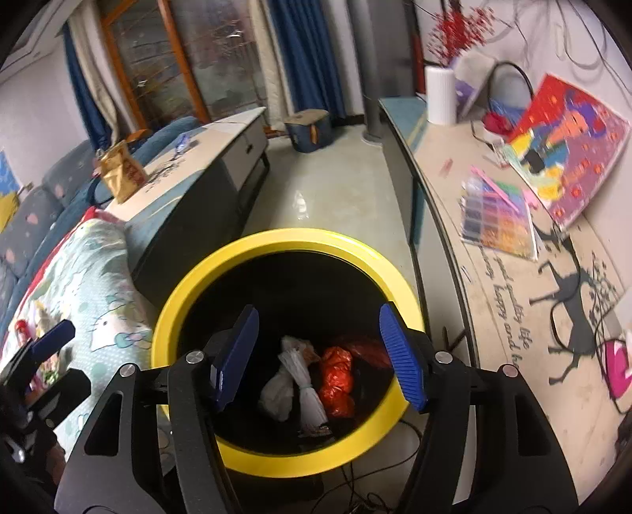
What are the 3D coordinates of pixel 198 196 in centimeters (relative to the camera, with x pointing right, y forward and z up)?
(-41.6, 77.3, 19.6)

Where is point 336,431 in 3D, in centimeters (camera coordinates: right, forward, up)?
(3.1, 29.7, -27.3)

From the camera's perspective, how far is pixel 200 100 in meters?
1.83

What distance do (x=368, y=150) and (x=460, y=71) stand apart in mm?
963

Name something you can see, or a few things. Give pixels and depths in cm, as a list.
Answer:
- pale bag [279,392]: 34.7 cm
- bin [358,253]: 26.7 cm
- red crumpled wrapper [336,380]: 37.0 cm
- snack bag [119,172]: 76.6 cm

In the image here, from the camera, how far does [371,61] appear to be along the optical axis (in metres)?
1.12

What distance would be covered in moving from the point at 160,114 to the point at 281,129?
5.021 feet

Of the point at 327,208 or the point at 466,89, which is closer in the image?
the point at 466,89

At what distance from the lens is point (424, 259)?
0.57m

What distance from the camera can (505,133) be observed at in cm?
46.3

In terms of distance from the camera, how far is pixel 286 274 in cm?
32.6

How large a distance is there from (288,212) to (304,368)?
93.8 centimetres

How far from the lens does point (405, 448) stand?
45.3 cm

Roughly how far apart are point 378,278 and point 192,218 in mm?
710

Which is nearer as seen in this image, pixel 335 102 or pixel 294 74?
pixel 294 74

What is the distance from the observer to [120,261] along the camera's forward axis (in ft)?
1.07

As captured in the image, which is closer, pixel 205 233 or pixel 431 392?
pixel 431 392

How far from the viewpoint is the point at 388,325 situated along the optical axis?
0.10m
